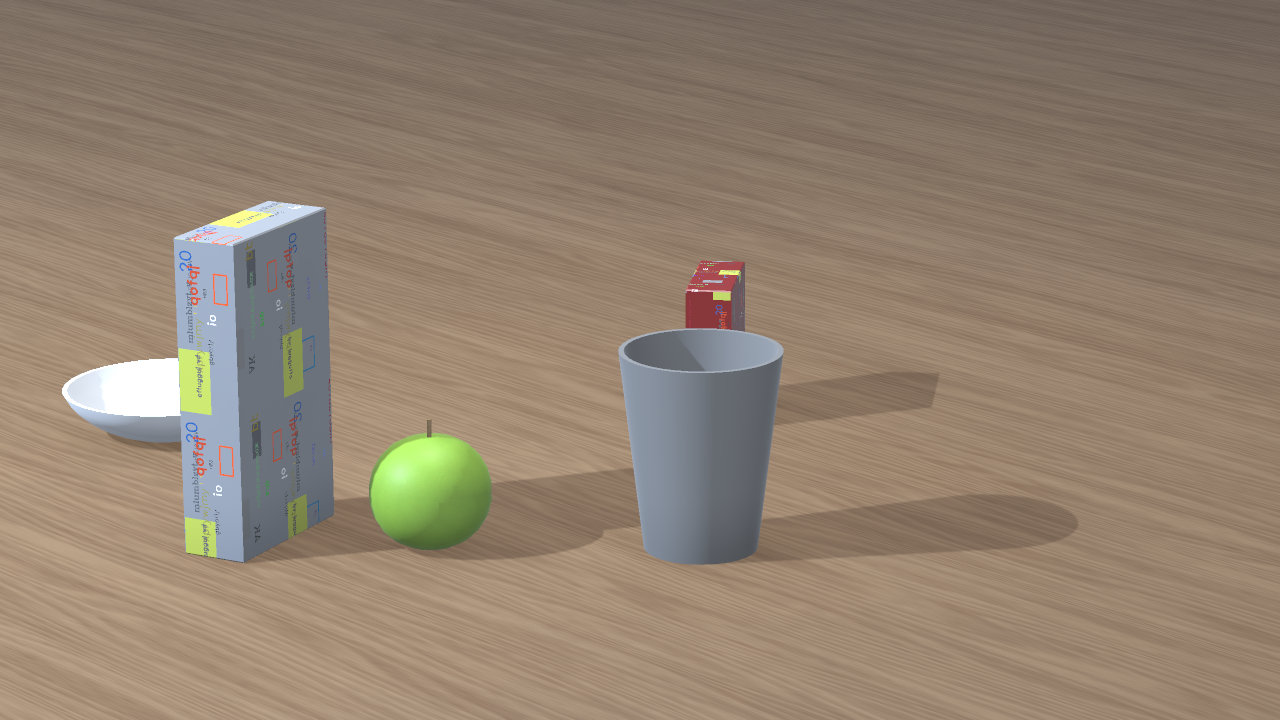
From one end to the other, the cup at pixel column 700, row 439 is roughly 0.14 meters.
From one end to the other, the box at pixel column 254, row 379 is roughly 0.19 meters.
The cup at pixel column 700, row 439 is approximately 0.08 meters in width.
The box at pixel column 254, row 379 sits 2.11 meters from the camera.
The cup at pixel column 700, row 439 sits 2.09 meters from the camera.
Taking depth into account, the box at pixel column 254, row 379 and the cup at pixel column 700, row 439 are 0.25 meters apart.
